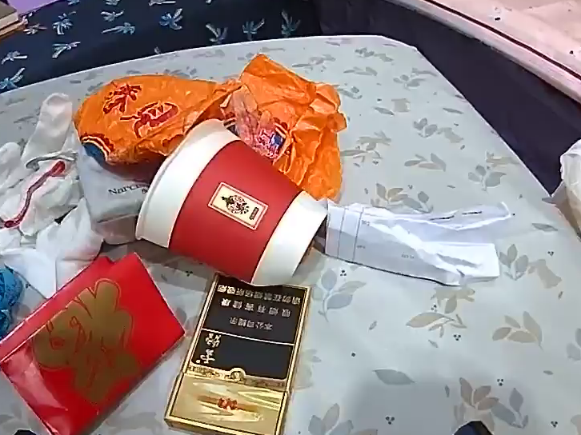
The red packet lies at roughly 23.3 cm from the camera.
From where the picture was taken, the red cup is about 25.0 cm away.
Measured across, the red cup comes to 8.7 cm.
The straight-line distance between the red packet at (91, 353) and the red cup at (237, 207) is 10.4 cm.
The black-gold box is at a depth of 24.5 cm.
